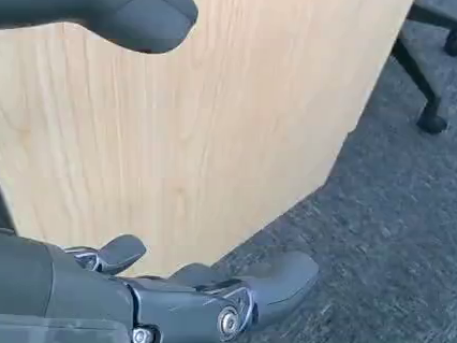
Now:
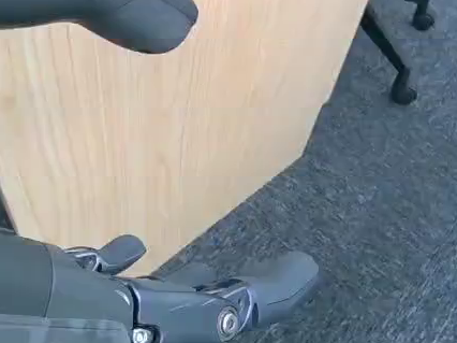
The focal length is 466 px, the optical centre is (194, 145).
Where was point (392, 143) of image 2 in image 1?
[419, 174]
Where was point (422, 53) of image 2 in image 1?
[453, 80]
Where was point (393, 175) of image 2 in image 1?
[419, 208]
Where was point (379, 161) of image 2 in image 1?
[405, 193]
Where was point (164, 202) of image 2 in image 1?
[180, 230]
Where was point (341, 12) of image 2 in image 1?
[372, 41]
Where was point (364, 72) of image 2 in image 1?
[392, 99]
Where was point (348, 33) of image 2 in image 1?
[378, 63]
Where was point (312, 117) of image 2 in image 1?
[338, 144]
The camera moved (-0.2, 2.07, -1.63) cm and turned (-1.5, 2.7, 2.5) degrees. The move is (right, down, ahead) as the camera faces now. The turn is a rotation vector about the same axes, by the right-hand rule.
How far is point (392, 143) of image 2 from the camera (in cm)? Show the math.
Same point in image 1: (419, 174)
Lens distortion: small
Without the rotation = (419, 174) rotated by (1.5, -2.7, -2.5) degrees = (393, 152)
Disparity in y = 152 − 143 = 9 px, too small to triangulate
Depth ≈ 106.0 cm
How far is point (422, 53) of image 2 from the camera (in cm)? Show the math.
Same point in image 1: (453, 80)
Lens distortion: small
Without the rotation = (453, 80) rotated by (1.5, -2.7, -2.5) degrees = (423, 59)
Disparity in y = 59 − 53 = 6 px, too small to triangulate
Depth ≈ 131.2 cm
